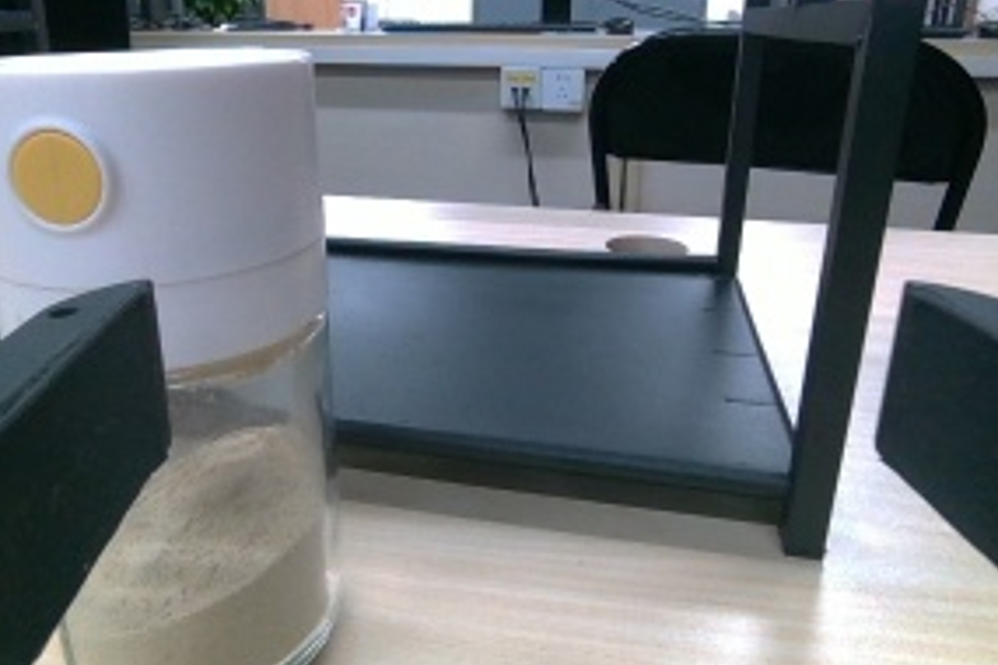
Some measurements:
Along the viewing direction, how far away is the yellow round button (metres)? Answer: 0.13 metres, roughly.
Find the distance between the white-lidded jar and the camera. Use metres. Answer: Somewhere near 0.13 metres.
